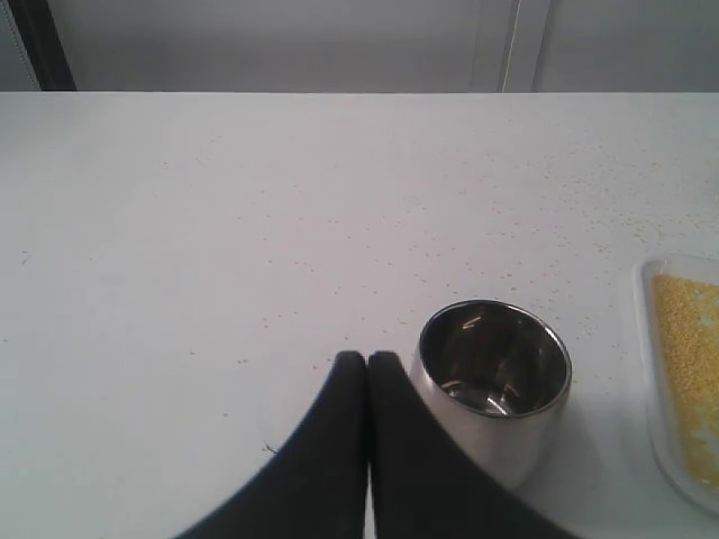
the point at x=517, y=115 vs the point at x=253, y=216, which is further away
The point at x=517, y=115
camera to the point at x=120, y=319 distance pls
Use centimeters.
35.5 cm
is the point at x=352, y=129 nearer to camera compared to the point at x=479, y=24
Reply YES or NO.
YES
whats closer to the camera the point at x=607, y=373 or the point at x=702, y=28
The point at x=607, y=373
